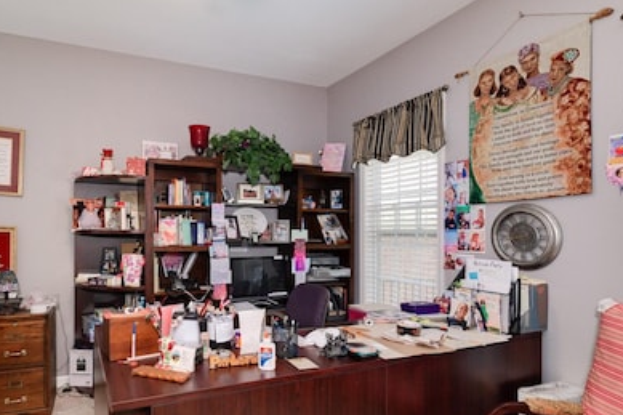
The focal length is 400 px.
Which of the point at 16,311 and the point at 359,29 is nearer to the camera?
the point at 16,311

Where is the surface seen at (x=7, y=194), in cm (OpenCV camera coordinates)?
(-243, -10, 285)

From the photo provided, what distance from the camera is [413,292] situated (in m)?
3.43

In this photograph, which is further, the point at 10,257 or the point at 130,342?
the point at 10,257

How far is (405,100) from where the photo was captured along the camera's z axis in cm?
351

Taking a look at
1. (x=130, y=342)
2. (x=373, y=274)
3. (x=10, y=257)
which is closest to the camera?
(x=130, y=342)

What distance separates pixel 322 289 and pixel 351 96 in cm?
209

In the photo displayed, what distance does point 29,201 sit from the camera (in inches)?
116

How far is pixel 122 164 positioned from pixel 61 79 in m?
0.84

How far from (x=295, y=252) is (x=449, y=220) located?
4.21 ft

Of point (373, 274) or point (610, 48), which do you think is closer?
point (610, 48)

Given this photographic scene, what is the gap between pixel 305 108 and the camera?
4.38 metres

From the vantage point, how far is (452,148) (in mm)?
3129

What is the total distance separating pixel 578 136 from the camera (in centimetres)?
243

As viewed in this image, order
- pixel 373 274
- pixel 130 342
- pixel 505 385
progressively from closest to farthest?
1. pixel 130 342
2. pixel 505 385
3. pixel 373 274

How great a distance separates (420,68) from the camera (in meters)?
3.40

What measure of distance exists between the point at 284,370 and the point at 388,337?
2.54 ft

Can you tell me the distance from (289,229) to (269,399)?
2365 millimetres

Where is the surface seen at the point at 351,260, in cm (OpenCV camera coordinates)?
(35, 53, 394)

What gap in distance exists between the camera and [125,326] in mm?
1577

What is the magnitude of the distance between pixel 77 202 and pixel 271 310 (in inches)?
72.7

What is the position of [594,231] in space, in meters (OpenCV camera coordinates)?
(1.44, 0.14, 2.34)

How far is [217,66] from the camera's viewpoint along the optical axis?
380 centimetres
